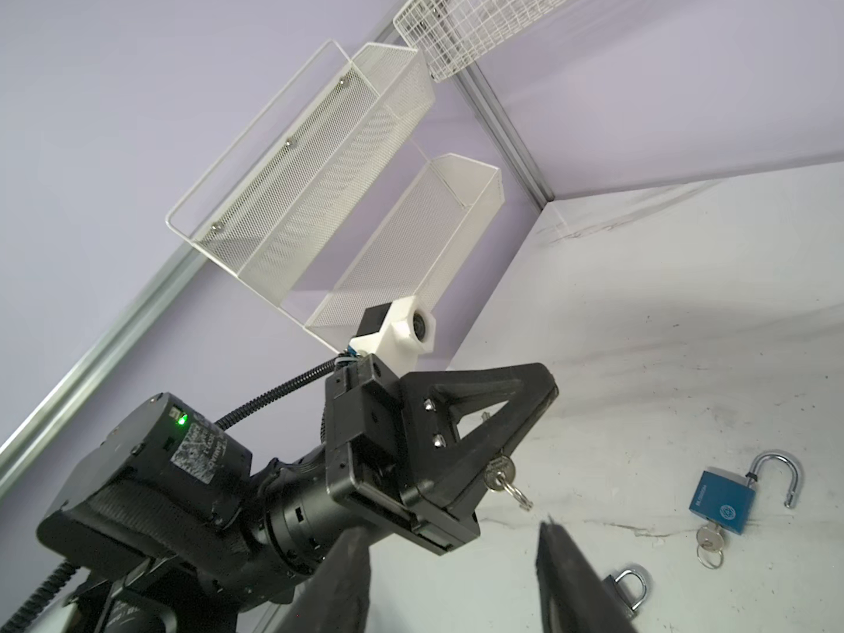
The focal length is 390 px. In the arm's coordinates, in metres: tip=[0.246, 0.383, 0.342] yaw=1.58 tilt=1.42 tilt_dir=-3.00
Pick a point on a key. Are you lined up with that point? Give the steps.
Key: at (500, 470)
Spot straight below the gripper: below the image
Gap right in the image: about -0.024 m
Gap up in the image: about 0.063 m
Image right, in the arm's axes = (cos(yaw), sin(yaw)) = (cos(1.58), sin(1.58)) = (-0.009, 1.000)
Image up, in the arm's axes = (-sin(yaw), cos(yaw)) = (-1.000, -0.009)
Move = gap right * image right + gap up * image up = -0.024 * (-0.009, 1.000) + 0.063 * (-1.000, -0.009) = (-0.063, -0.025) m
New position = tip + move = (0.246, 0.383) + (-0.063, -0.025) = (0.183, 0.358) m
Distance to move = sqrt((-0.063)^2 + (-0.025)^2) = 0.068 m
Lined up (within 0.02 m)? 0.068 >= 0.02, so no
